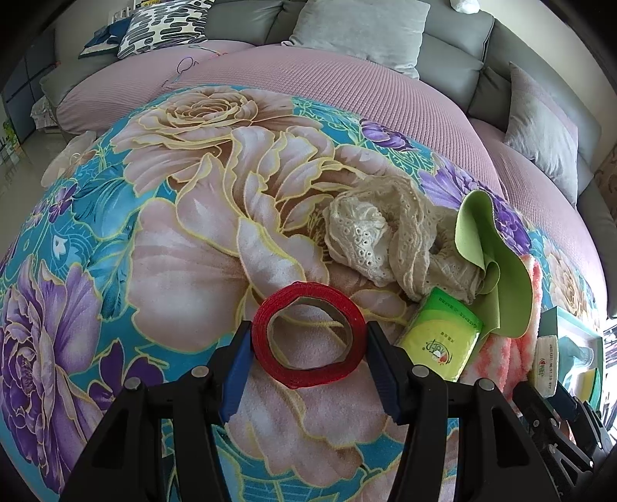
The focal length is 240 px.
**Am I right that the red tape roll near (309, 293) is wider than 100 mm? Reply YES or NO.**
NO

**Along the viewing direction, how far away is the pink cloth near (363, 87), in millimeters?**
approximately 332 mm

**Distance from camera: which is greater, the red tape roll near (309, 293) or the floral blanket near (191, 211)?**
the floral blanket

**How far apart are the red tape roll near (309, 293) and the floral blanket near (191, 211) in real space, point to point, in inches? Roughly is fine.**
approximately 4 in

